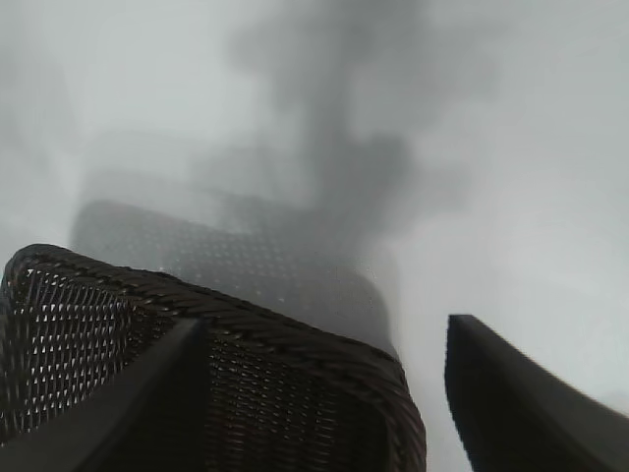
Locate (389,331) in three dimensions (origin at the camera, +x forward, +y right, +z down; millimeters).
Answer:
(339, 48, 72)

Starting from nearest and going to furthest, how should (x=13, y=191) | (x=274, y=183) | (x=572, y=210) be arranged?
(x=572, y=210), (x=274, y=183), (x=13, y=191)

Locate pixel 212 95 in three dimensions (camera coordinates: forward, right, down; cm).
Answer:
(41.8, -8.7, -10.7)

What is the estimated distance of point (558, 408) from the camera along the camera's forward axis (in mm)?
78

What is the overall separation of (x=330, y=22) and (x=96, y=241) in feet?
0.908

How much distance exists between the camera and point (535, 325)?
11.99 inches

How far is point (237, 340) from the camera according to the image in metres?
0.254

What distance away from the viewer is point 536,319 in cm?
30.5

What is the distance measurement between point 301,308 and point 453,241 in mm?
119

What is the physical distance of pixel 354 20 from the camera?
0.372 m

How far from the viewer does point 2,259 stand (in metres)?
0.503

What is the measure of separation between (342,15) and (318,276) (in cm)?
19.5

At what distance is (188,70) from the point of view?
1.414 feet

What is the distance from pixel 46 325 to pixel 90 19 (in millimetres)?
294

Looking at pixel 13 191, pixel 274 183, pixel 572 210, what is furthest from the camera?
pixel 13 191

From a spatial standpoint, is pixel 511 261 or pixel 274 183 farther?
pixel 274 183

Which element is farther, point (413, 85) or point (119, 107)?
point (119, 107)

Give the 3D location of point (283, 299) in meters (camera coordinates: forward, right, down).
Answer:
(0.374, -0.026, 0.055)

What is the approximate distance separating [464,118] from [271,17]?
0.177 meters

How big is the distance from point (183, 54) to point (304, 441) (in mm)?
325

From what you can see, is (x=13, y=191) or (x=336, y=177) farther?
(x=13, y=191)

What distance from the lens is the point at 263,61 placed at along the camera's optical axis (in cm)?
40.1

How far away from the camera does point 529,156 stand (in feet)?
1.033
